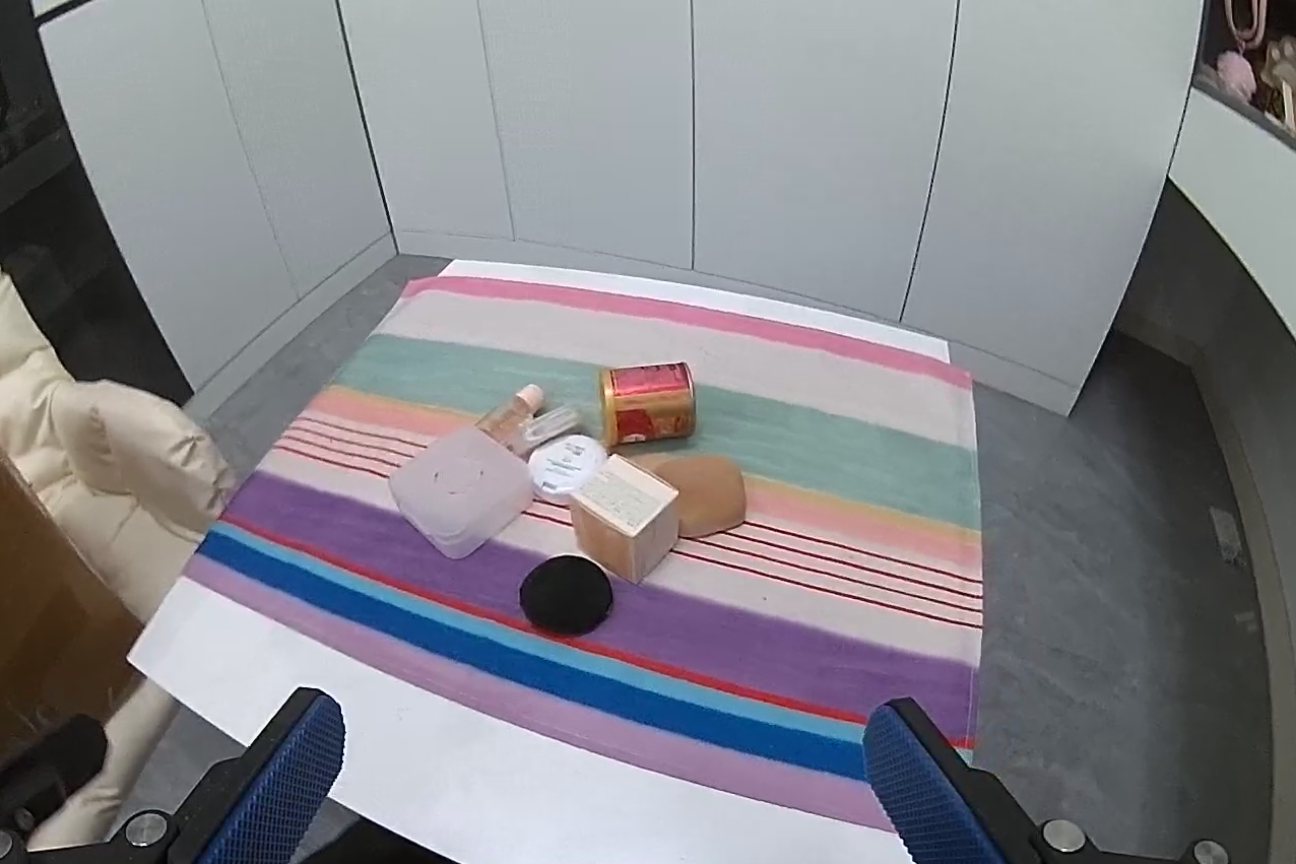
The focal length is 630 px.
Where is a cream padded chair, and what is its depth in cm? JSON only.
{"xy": [80, 446], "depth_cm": 49.7}
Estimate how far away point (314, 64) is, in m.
1.099
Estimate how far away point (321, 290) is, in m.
1.459
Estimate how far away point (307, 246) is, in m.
1.355
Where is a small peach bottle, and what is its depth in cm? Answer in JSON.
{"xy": [514, 415], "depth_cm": 45.7}
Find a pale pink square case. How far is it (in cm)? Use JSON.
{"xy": [459, 489], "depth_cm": 41.1}
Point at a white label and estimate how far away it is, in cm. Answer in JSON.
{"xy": [627, 517], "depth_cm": 35.6}
